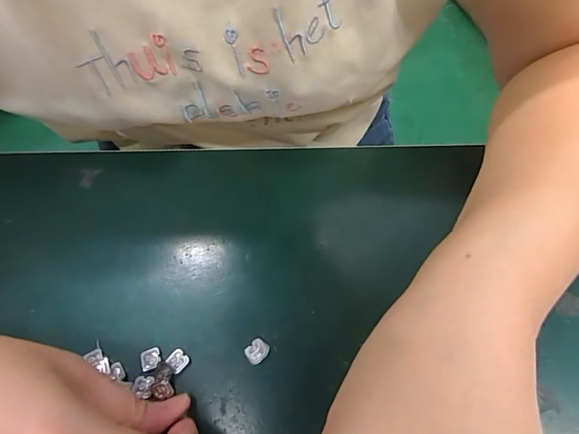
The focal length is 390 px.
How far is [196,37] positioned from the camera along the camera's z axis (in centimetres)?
21.3

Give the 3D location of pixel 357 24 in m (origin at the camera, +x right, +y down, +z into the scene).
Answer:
(0.038, -0.106, 0.213)

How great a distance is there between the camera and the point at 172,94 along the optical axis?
0.245m

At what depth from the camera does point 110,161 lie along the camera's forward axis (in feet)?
0.893

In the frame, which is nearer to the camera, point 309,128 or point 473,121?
point 309,128

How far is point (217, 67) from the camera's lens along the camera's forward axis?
0.733 ft

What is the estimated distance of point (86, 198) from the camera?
0.853ft

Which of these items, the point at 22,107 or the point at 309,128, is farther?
the point at 309,128

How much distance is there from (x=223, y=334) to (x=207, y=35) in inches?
6.42

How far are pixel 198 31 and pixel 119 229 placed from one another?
0.132m

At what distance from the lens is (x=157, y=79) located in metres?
0.235

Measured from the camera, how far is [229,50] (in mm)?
216

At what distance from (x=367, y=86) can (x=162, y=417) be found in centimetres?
22.0

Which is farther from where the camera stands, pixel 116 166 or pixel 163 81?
pixel 116 166

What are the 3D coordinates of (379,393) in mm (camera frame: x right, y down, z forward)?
(23, 44, 95)

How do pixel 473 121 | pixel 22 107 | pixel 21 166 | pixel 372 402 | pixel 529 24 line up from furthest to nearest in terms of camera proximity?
pixel 473 121, pixel 21 166, pixel 22 107, pixel 529 24, pixel 372 402

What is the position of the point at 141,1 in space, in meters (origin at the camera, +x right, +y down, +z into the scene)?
(-0.075, -0.109, 0.201)

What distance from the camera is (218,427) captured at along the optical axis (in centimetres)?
19.2

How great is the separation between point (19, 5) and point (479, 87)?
115.9cm

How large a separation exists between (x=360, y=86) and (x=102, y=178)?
18.2 centimetres

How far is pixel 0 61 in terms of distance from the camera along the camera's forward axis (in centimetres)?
21.6

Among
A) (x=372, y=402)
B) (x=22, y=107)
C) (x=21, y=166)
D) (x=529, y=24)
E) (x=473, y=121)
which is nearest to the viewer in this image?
(x=372, y=402)
